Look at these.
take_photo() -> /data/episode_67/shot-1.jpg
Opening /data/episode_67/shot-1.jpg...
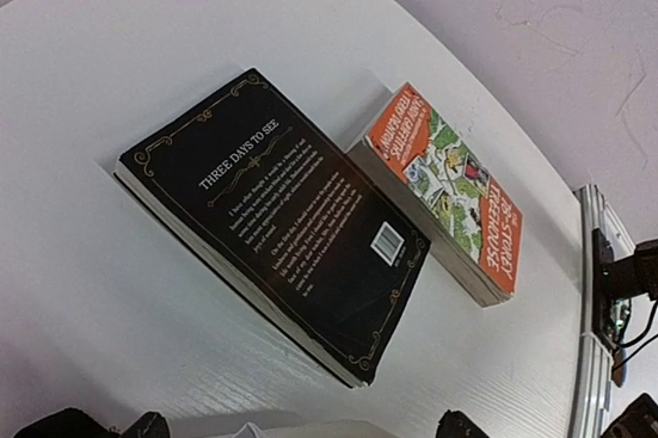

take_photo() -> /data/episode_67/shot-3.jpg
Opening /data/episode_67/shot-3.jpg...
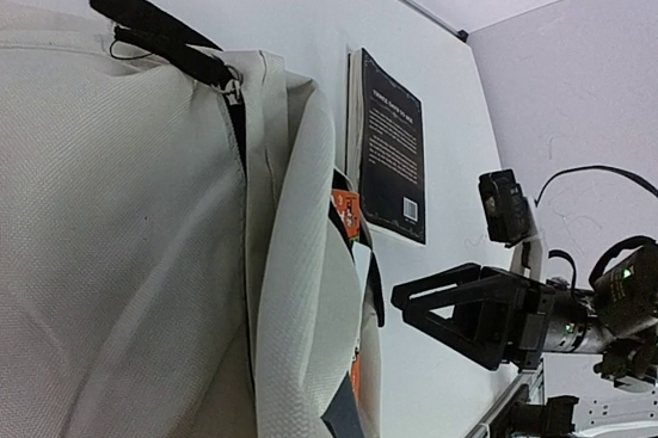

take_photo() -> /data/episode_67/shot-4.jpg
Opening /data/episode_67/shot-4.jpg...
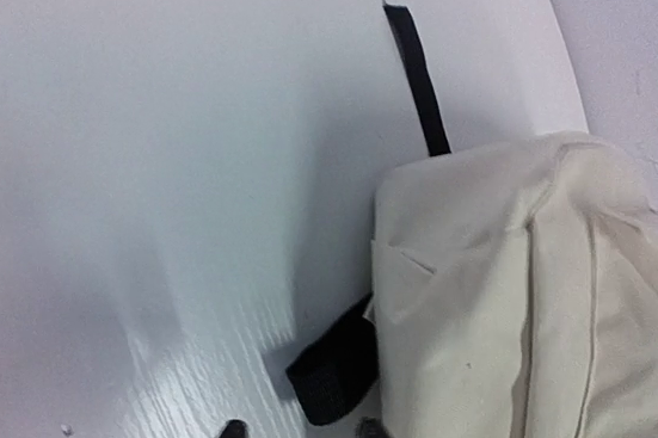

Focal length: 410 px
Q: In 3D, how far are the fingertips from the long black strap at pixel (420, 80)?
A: 22.7 cm
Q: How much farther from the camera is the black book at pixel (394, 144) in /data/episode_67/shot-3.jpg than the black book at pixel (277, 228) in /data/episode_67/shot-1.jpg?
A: 21.2 cm
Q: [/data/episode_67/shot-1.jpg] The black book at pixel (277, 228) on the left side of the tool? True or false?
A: true
